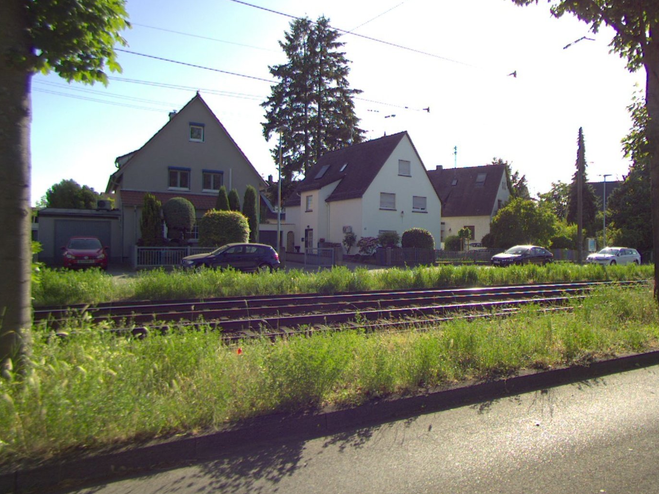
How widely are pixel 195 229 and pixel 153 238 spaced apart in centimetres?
579

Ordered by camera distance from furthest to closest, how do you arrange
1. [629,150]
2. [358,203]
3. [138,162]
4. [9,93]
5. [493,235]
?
[493,235] > [358,203] > [138,162] > [629,150] > [9,93]

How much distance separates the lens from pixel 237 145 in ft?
98.7

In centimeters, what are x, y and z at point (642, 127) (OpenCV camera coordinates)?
(594, -217, 856)

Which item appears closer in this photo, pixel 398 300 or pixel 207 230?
pixel 398 300

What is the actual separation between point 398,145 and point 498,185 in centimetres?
1905

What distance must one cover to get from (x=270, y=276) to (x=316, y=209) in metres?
23.8

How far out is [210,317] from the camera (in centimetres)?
993

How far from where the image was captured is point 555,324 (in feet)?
22.6

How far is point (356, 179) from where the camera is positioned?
119 ft

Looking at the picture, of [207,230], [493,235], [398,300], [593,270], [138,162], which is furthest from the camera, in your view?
[493,235]

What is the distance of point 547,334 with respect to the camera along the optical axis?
671 cm

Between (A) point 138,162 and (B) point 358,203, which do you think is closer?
(A) point 138,162

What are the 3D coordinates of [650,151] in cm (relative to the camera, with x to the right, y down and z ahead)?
(608, -175, 854)

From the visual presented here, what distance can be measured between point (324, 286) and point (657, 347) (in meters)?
9.24

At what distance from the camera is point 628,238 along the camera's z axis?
40.7m

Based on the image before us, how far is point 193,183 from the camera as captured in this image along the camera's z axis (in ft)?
96.0

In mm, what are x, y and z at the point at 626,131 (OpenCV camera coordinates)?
(5846, -2191, 8894)

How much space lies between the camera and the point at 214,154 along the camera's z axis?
97.7 feet

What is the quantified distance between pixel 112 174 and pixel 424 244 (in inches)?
740

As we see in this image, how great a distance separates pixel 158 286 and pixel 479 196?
42.4 m

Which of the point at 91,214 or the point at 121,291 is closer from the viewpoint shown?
the point at 121,291

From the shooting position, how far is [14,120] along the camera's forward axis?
4.07 meters
